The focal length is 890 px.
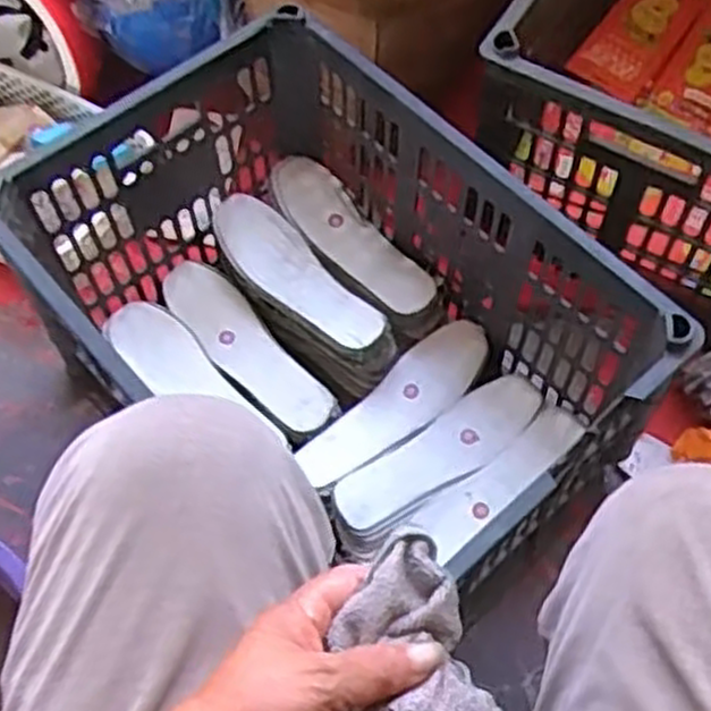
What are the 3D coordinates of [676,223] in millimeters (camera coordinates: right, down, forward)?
(314, -129, 862)

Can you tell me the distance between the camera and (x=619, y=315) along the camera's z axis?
71.0cm

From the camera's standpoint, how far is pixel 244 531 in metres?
0.432

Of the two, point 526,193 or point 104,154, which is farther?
point 104,154

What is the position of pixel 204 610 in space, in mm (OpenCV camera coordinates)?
(-69, 117, 407)

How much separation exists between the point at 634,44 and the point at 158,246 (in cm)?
61.3

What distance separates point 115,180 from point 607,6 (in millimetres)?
635

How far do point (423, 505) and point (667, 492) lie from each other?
0.365 m

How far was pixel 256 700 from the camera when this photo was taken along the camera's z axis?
346mm

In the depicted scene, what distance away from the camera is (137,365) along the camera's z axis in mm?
889

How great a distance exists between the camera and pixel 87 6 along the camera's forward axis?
992mm

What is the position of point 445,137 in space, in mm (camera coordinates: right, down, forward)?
(77, -185, 761)

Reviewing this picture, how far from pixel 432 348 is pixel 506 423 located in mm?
108

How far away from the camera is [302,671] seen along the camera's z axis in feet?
1.172

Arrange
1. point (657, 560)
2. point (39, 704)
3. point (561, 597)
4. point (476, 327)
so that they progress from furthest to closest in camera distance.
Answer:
1. point (476, 327)
2. point (561, 597)
3. point (657, 560)
4. point (39, 704)

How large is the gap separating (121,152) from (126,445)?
44.0 centimetres

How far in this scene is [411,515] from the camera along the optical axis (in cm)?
81.1

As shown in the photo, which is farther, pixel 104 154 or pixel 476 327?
pixel 476 327

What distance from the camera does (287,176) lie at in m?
0.960

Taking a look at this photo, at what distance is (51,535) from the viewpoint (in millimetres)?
439

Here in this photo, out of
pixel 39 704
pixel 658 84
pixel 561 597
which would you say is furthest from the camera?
pixel 658 84

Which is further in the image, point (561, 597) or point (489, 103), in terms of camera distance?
point (489, 103)

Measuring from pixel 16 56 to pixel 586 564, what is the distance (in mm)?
968
